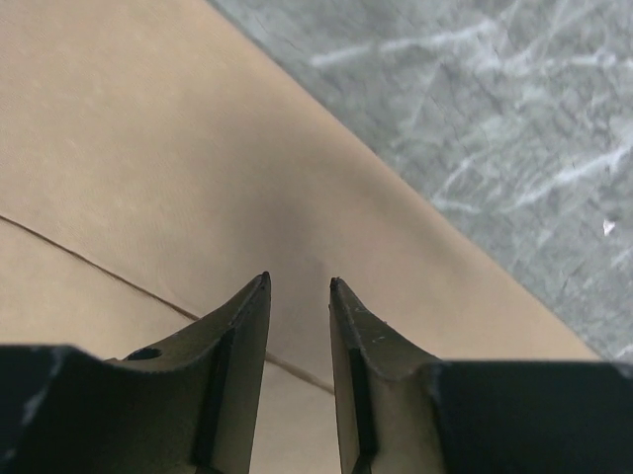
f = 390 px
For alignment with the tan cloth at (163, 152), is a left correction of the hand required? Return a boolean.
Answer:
true
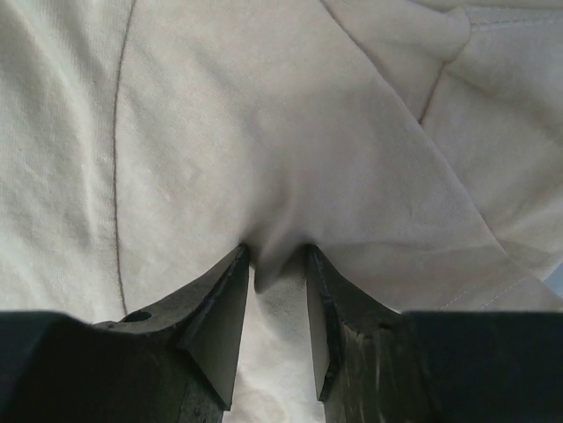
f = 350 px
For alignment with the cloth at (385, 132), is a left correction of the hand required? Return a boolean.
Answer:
false
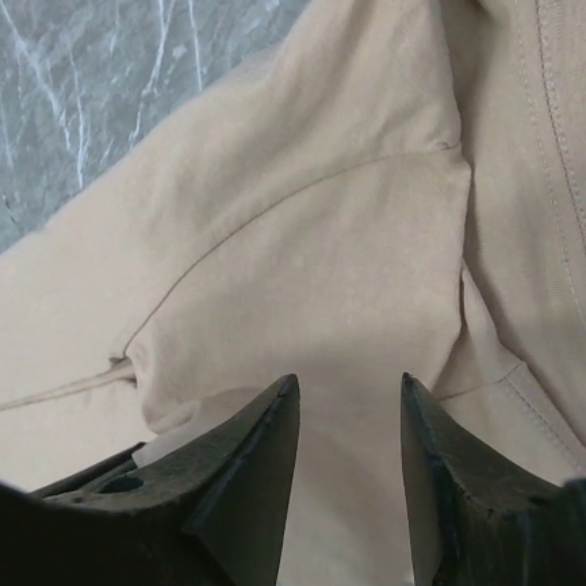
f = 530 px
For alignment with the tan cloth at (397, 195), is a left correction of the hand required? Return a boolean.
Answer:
false
